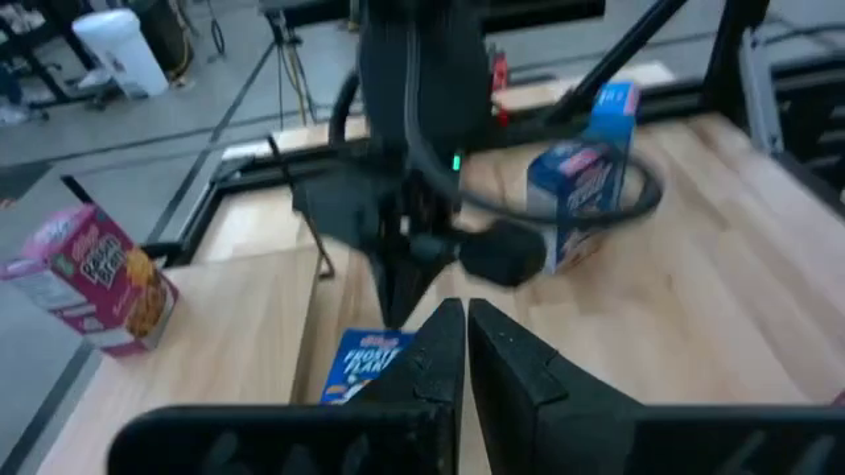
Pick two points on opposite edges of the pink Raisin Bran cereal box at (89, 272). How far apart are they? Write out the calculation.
Actual size ≈ 12.7 cm
Edges: (36, 233), (163, 327)
Apparent size = sqrt((163 - 36)^2 + (327 - 233)^2) = 158 px
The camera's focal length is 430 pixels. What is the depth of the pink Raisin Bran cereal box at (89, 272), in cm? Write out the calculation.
Distance = focal length * actual size / apparent size = 430 * 12.7 / 158 = 34.6 cm
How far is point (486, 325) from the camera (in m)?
0.087
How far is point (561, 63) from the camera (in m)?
2.644
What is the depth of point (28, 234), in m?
2.316
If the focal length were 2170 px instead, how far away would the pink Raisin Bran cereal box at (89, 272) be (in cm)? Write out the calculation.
Distance = focal length * actual size / apparent size = 2170 * 12.7 / 158 = 174.4 cm
